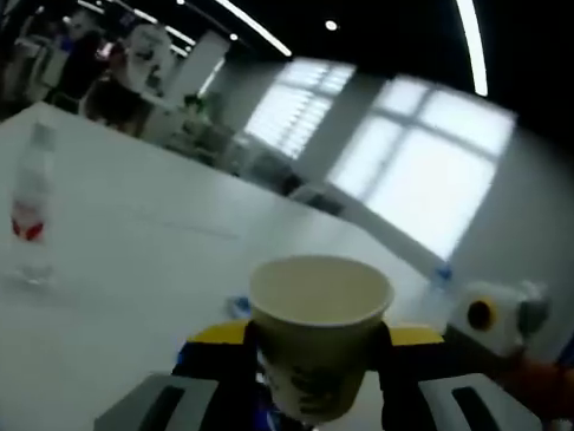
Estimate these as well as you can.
Q: Find out if the point at <520, 239> is farther than 70 cm from the camera
A: Yes.
Q: Next, the distance between the point at <272, 126> and the point at <191, 184>. Reply in plain English.
A: As the crow flies, the point at <272, 126> to the point at <191, 184> is 358 cm.
Q: Quick one: the point at <144, 302> or the point at <467, 224>, which is farther out from the camera? Reply in plain English.
A: Of the point at <467, 224> and the point at <144, 302>, the more remote from the camera is the point at <467, 224>.
Q: Estimate the camera's range to the point at <480, 163>. Reply in plain English.
A: The camera sees the point at <480, 163> at a depth of 188 cm.
Q: In terms of distance from the camera, does the point at <191, 184> exceed the point at <464, 71>?
A: No.
Q: Where along the depth axis is the point at <272, 126>, counting from the camera? Reply in plain English.
A: Seen from the camera, the point at <272, 126> lies at a depth of 407 cm.
